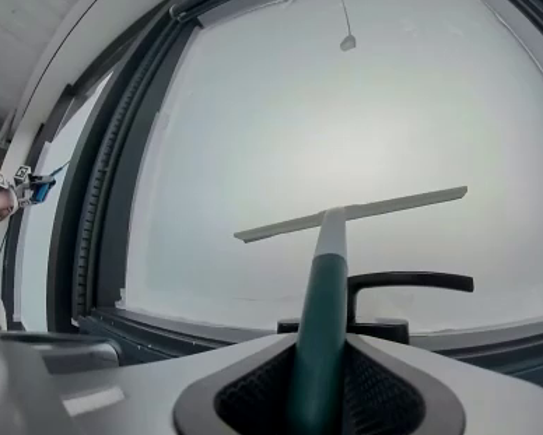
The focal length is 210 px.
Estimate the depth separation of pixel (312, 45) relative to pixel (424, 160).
about 13.0 centimetres
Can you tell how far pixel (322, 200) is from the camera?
about 23.4 centimetres
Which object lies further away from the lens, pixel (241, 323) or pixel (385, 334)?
pixel (241, 323)
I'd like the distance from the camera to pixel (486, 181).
about 15.7 centimetres
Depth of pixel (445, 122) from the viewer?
about 19.4 centimetres
